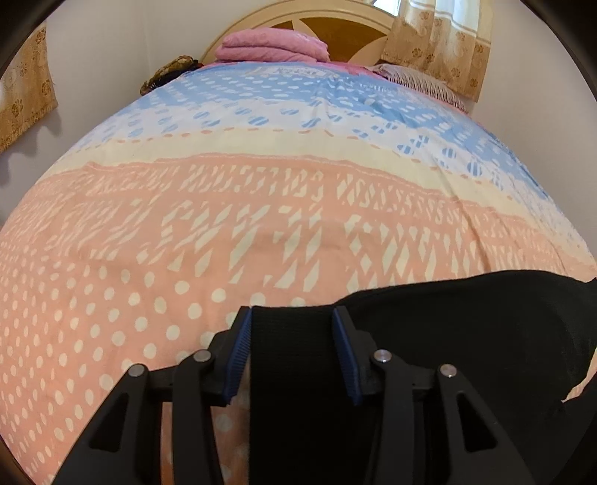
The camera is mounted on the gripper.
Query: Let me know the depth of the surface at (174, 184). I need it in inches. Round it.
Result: 7 inches
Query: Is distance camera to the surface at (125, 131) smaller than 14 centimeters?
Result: No
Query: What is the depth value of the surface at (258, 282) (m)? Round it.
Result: 0.12 meters
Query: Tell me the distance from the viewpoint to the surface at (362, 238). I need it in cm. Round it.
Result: 15 centimeters
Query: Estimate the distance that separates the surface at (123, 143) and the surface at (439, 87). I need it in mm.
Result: 1449 millimeters
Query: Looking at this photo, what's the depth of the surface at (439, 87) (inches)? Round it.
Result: 32 inches
